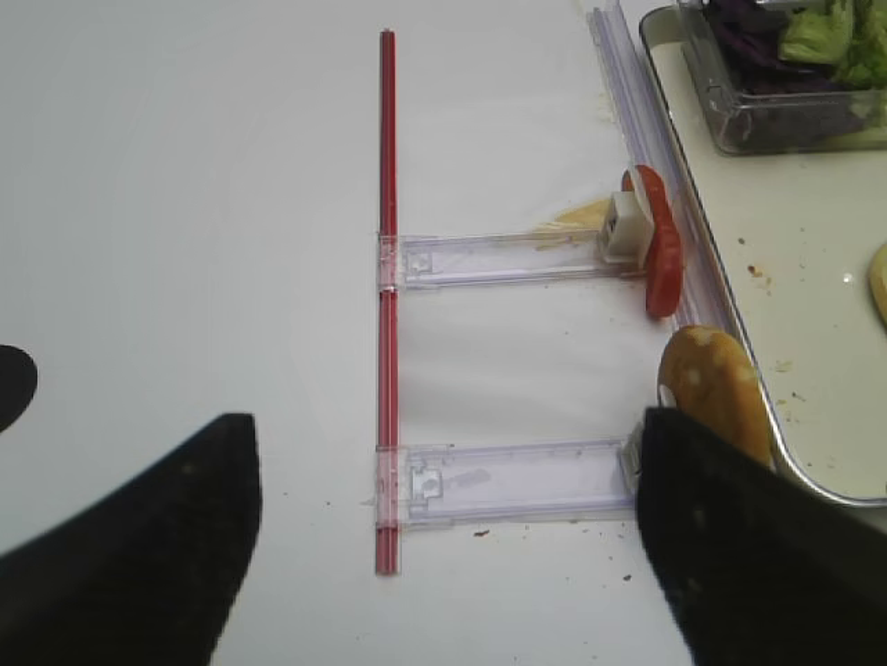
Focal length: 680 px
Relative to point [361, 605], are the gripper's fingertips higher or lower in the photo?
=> higher
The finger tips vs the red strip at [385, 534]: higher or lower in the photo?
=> higher
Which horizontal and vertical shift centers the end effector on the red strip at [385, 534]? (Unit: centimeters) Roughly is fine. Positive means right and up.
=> (-3, -15)
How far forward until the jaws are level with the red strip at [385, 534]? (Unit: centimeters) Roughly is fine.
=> 16
